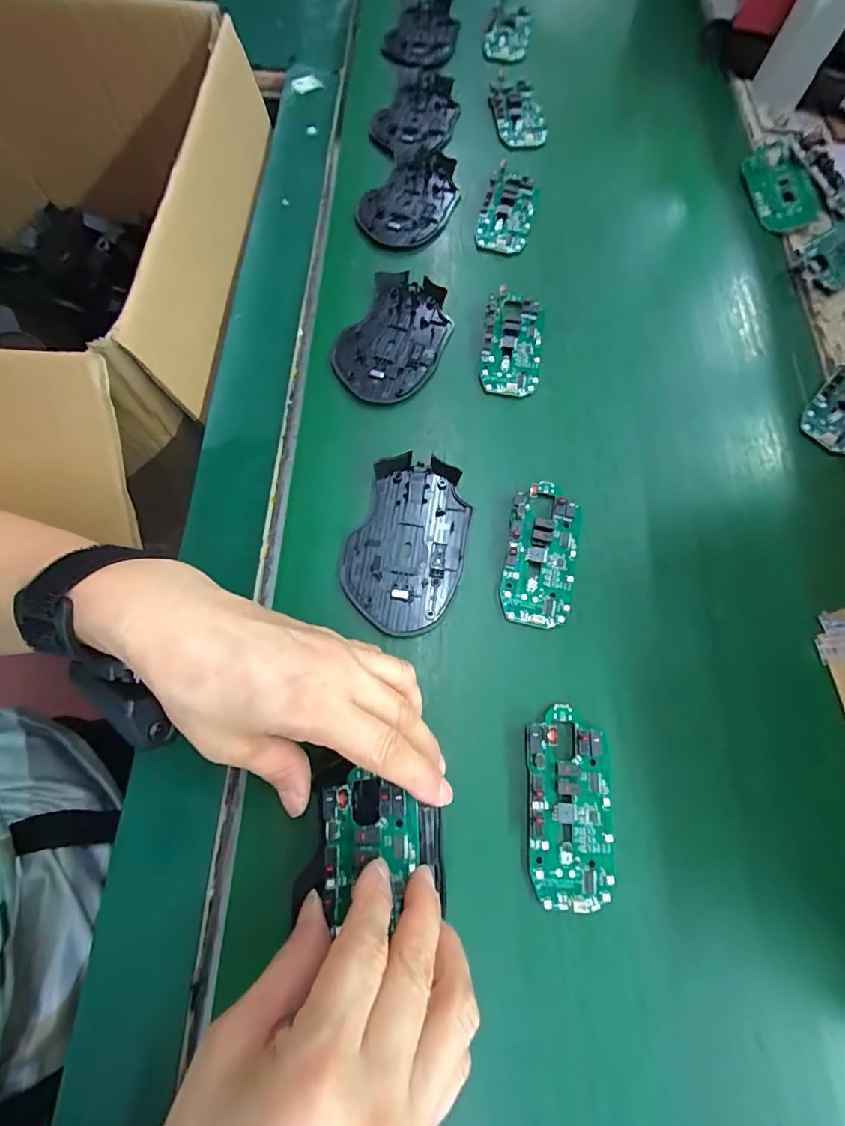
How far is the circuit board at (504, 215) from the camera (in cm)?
41.0
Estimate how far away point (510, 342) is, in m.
0.352
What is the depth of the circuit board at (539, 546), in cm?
30.3
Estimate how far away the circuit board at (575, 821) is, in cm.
25.3
